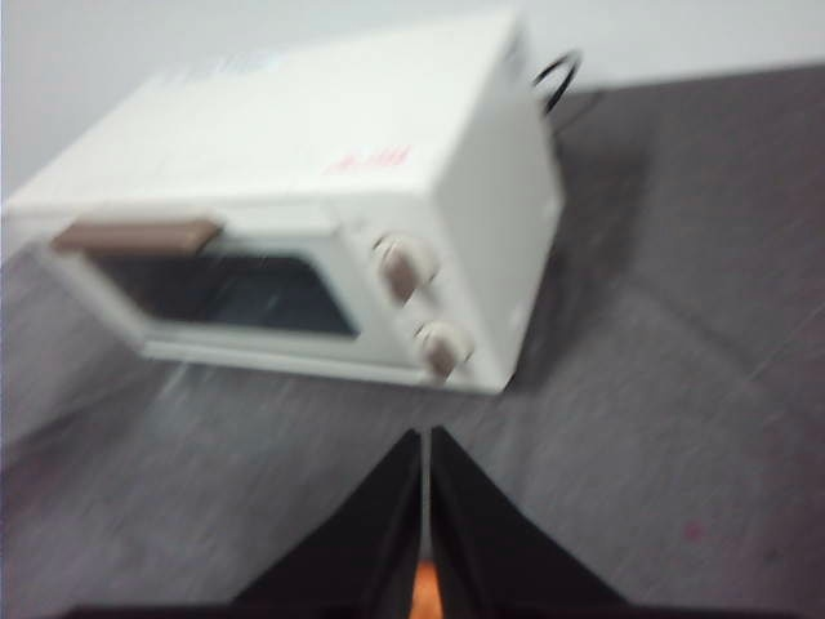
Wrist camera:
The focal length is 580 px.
Question: Would lifting the handle straight up in the picture leave it on the left side of the image?
(1) yes (2) no
Answer: 1

Question: If someone wants to set a spoon beside the handle on the side opposite the gripper, which side, right or left, in the camera's view should they use?
(1) left (2) right
Answer: 1

